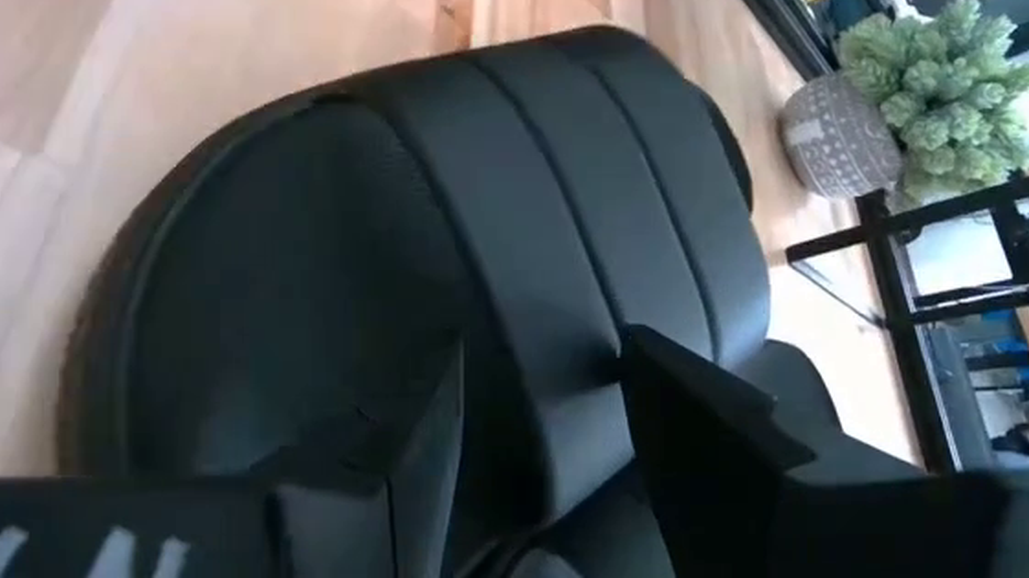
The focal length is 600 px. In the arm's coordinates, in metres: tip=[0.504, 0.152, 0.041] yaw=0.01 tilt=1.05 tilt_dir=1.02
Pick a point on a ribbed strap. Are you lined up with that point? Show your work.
Ribbed strap: pixel (576, 213)
Going straight down, the gripper lands at: (553, 350)
Gap right in the image ~ -0.004 m
Gap up in the image ~ 0.023 m
Image right, in the arm's axes = (cos(yaw), sin(yaw)) = (cos(0.01), sin(0.01)) = (1.000, 0.010)
Image up, in the arm's axes = (-sin(yaw), cos(yaw)) = (-0.010, 1.000)
Move = gap right * image right + gap up * image up = -0.004 * (1.000, 0.010) + 0.023 * (-0.010, 1.000) = (-0.004, 0.023) m
Goal = tip + move = (0.504, 0.152) + (-0.004, 0.023) = (0.500, 0.175) m
Distance to move = sqrt((-0.004)**2 + 0.023**2) = 0.023 m
Lined up (within 0.02 m)? 0.023 >= 0.02, so no
